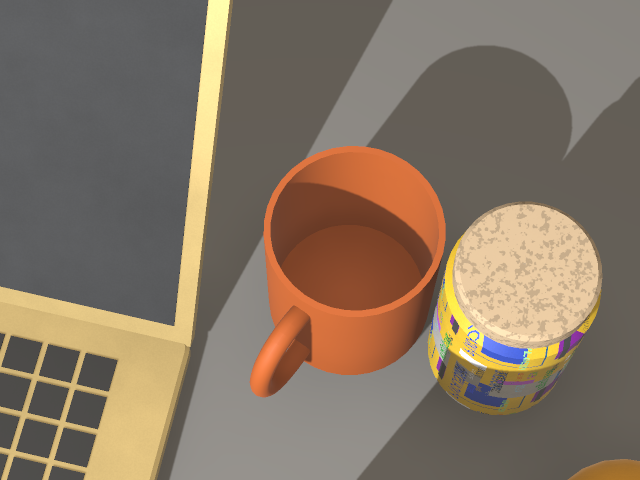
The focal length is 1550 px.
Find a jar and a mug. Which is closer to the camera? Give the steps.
Jar: pixel (513, 307), depth ~ 64.7 cm
Mug: pixel (347, 260), depth ~ 78.5 cm
Comparison: 64.7 < 78.5
Closer to the camera: jar
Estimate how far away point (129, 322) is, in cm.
75.7
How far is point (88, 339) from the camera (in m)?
0.759
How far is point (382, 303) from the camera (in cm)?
77.7
